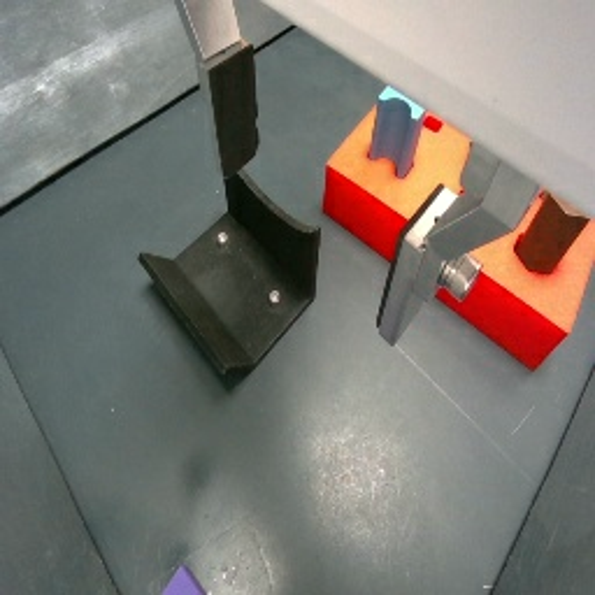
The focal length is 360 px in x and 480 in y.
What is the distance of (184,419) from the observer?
293mm

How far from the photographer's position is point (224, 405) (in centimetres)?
29.8

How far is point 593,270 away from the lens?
36.1cm

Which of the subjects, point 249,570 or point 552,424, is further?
point 552,424

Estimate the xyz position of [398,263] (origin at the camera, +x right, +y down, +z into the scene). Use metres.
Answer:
(0.034, -0.008, 0.113)

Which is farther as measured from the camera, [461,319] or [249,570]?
[461,319]

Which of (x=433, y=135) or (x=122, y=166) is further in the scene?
(x=122, y=166)

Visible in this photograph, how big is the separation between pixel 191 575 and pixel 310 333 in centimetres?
16.7

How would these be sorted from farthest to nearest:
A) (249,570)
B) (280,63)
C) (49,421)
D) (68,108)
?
(280,63)
(68,108)
(49,421)
(249,570)

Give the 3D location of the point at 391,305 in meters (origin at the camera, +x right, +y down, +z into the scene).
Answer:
(0.034, 0.002, 0.124)

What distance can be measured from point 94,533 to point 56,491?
34 millimetres

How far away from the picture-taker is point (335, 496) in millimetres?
269

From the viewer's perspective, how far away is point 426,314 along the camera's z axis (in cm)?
33.8

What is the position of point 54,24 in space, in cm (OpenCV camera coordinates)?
(-26.5, -23.0, 40.4)

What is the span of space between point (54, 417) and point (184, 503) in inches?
4.89

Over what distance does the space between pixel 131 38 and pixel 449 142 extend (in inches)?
15.16

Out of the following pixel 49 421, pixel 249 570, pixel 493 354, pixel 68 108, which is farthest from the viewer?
pixel 68 108

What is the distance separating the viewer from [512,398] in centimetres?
30.3

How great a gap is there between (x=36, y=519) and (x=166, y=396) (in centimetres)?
10.3

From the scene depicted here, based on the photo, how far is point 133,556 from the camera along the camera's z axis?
0.25 metres

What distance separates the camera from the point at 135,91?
17.49 inches

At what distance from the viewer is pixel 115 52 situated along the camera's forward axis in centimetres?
43.3

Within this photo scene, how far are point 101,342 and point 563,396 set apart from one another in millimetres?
403
